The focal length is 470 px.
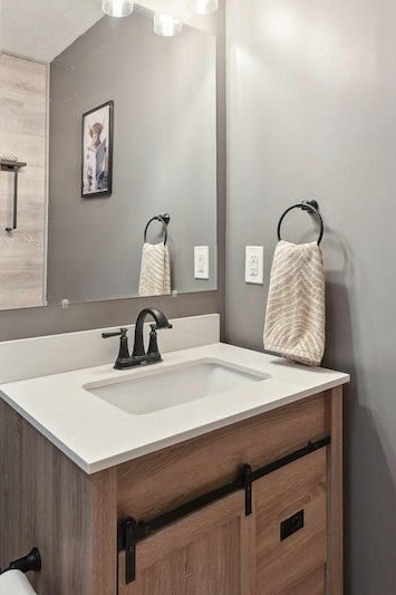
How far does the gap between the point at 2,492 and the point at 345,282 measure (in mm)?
1076

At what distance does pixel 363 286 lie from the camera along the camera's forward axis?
135cm

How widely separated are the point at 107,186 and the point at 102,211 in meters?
0.08

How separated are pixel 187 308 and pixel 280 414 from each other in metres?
0.61

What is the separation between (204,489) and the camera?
0.99 meters

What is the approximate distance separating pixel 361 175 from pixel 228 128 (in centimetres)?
61

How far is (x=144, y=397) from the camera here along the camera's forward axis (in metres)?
1.36

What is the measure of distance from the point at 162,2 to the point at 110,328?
3.56 feet

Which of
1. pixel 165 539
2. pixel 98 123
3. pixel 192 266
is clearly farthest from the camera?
pixel 192 266

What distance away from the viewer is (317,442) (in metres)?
1.26

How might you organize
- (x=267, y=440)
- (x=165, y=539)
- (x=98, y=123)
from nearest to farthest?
(x=165, y=539) → (x=267, y=440) → (x=98, y=123)

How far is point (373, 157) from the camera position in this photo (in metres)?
1.30

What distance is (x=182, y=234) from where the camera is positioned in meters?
1.62

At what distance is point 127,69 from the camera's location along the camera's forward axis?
144cm

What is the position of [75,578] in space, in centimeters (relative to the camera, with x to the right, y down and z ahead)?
(-22, 49, 86)

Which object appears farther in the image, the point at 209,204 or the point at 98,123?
the point at 209,204

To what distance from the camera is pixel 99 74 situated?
137 centimetres

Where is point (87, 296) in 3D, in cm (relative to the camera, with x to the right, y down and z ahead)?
(-33, -1, 138)

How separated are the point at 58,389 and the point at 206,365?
1.68 ft

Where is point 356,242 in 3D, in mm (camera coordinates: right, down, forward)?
(449, -160, 1351)

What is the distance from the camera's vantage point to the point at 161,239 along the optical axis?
1.56 m

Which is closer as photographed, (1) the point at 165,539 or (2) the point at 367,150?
(1) the point at 165,539

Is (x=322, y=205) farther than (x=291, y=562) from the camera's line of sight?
Yes
